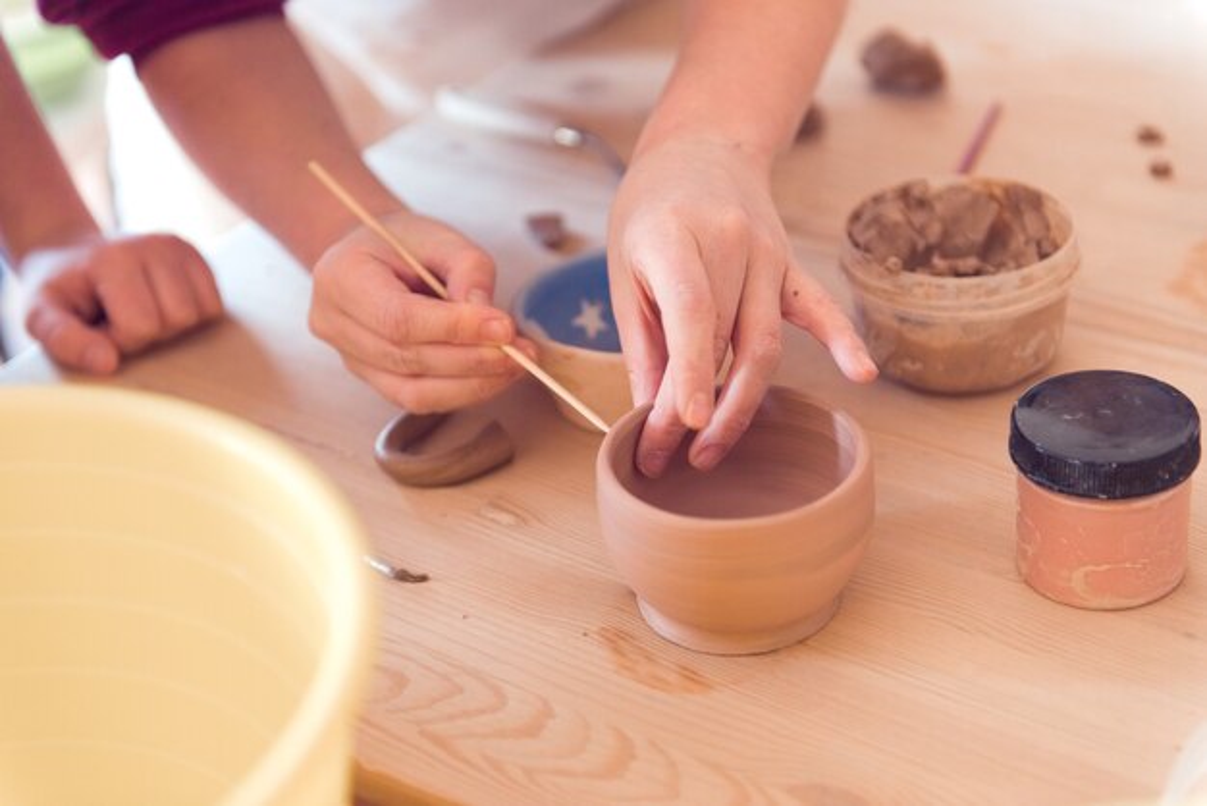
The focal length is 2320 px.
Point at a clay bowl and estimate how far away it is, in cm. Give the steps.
Location: (741, 527)
Edge pixels: (619, 573), (872, 479)
Span in pixels = sqrt((872 - 619)**2 + (573 - 479)**2) = 270 px
Physical span ~ 9.7 cm
Depth = focal length * physical span / span in pixels = 2320 * 9.7 / 270 = 83.3 cm
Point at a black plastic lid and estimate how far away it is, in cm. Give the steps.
Location: (1105, 434)
Edge pixels: (1011, 430), (1198, 438)
Span in pixels = sqrt((1198 - 1011)**2 + (438 - 430)**2) = 187 px
Physical span ~ 6.7 cm
Depth = focal length * physical span / span in pixels = 2320 * 6.7 / 187 = 83.1 cm
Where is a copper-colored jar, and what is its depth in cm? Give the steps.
Location: (1103, 486)
Edge pixels: (1101, 608), (1105, 371)
Span in pixels = sqrt((1105 - 1101)**2 + (608 - 371)**2) = 237 px
Physical span ~ 8.6 cm
Depth = focal length * physical span / span in pixels = 2320 * 8.6 / 237 = 84.2 cm
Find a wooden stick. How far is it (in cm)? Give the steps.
Location: (444, 292)
Edge pixels: (309, 164), (606, 430)
Span in pixels = sqrt((606 - 309)**2 + (430 - 164)**2) = 399 px
Physical span ~ 17.0 cm
Depth = focal length * physical span / span in pixels = 2320 * 17.0 / 399 = 98.8 cm
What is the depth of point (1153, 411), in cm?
83.6
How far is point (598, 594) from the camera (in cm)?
89.6
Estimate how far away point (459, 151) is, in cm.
123.0
